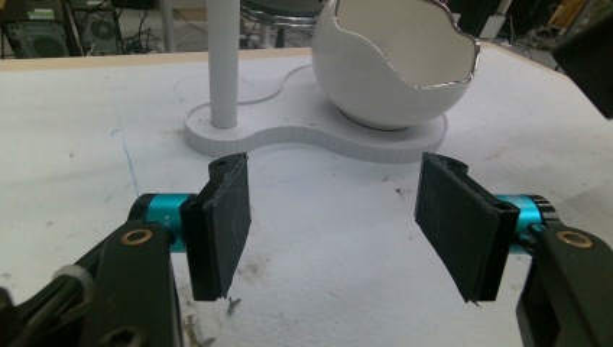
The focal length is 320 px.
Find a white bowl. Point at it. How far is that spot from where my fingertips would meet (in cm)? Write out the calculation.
Where the fingertips would meet: at (333, 194), depth ≈ 11.4 cm
White bowl: at (414, 38), depth ≈ 29.4 cm
Forward = object depth - fingertip depth = 29.4 - 11.4 = 18.0 cm
Right of the fingertips ≈ 9.1 cm
Down from the fingertips ≈ -13.5 cm
Total distance = √(forward² + right² + down²) = √(18.0² + 9.1² + (-13.5)²) = 24.3 cm
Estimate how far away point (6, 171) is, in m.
0.194
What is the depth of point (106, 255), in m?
0.064
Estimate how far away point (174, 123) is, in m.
0.258
